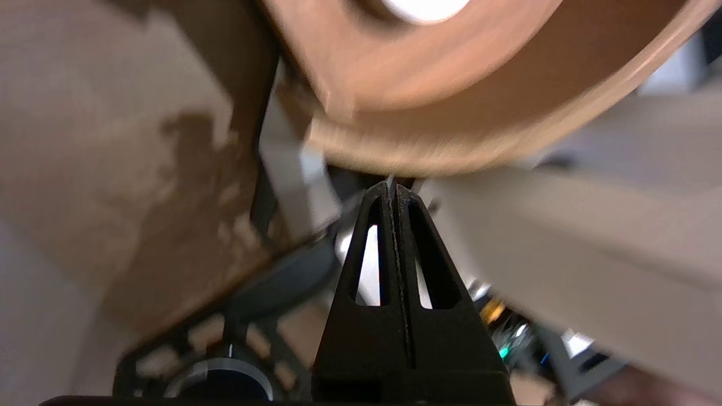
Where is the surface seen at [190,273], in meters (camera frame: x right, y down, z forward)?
(-0.386, 0.146, 0.832)

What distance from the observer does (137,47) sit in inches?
25.05

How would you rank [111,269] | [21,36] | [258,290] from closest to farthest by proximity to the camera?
[258,290] → [21,36] → [111,269]

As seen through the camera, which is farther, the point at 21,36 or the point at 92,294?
the point at 92,294

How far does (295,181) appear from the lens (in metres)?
0.561

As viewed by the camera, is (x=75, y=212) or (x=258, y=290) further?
(x=75, y=212)

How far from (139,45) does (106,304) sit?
548 mm

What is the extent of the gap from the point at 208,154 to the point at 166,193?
120 millimetres

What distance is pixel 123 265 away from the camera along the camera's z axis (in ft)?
2.558

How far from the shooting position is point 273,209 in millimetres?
578

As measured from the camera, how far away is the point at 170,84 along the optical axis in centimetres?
67.2

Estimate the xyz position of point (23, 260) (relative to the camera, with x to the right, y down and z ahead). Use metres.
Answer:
(-0.657, 0.100, 0.712)

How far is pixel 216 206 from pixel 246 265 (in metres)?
0.163

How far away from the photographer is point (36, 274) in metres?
0.724

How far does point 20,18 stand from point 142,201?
34.0cm

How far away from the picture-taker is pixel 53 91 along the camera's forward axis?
2.023ft

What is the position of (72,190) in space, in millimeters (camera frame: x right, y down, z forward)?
(-543, -35, 687)

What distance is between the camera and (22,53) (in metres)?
0.585

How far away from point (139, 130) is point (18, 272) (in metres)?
0.354

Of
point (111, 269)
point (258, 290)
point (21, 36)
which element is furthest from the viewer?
point (111, 269)

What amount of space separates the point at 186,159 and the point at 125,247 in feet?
0.768

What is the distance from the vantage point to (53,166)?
0.660 metres

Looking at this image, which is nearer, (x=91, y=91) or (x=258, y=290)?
(x=258, y=290)
